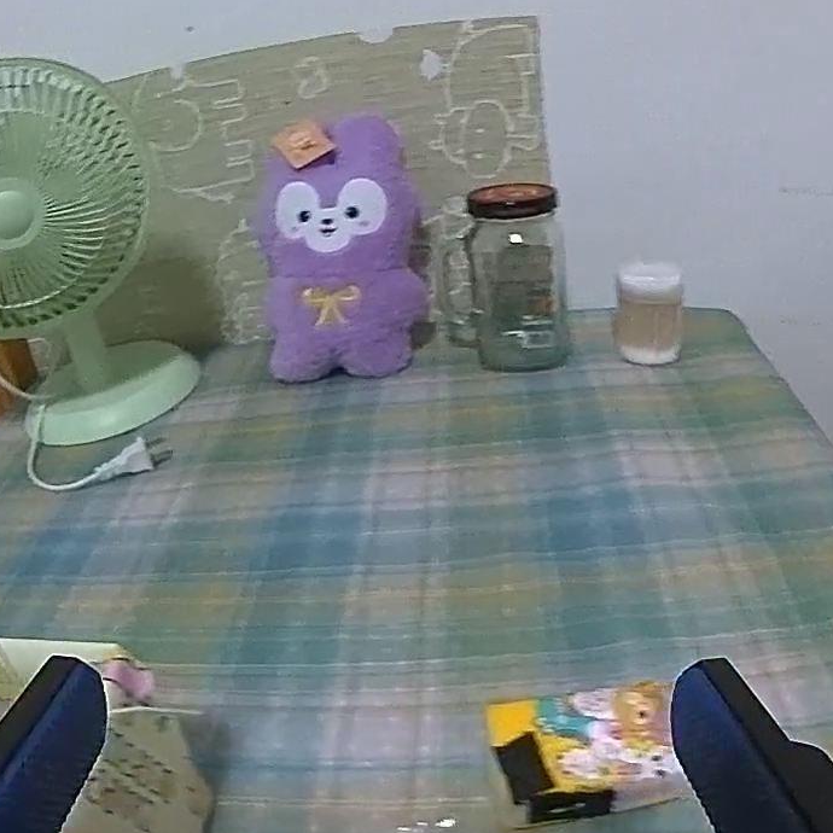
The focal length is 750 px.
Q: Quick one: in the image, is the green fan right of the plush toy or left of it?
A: Left.
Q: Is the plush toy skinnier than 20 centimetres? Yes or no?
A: Yes.
